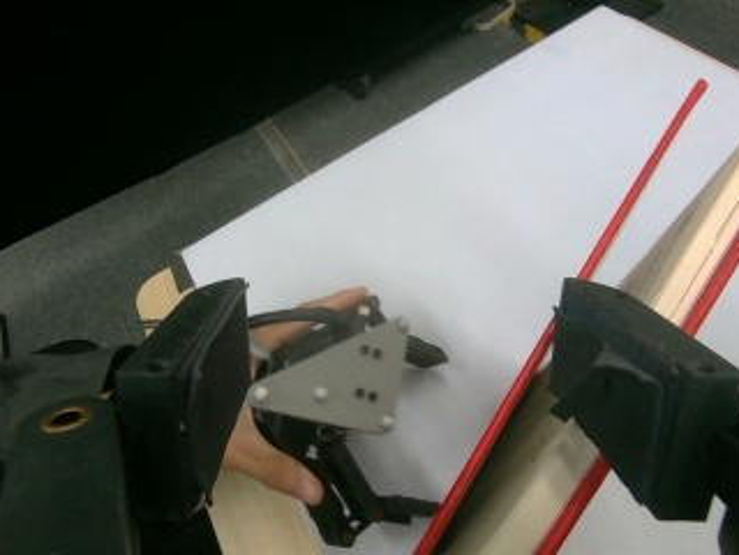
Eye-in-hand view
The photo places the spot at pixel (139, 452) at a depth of 0.07 metres.
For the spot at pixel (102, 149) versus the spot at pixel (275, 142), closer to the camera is the spot at pixel (102, 149).
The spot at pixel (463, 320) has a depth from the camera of 0.38 metres.
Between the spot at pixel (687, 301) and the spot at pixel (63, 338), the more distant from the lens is the spot at pixel (63, 338).
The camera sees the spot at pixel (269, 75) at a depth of 1.34 metres.
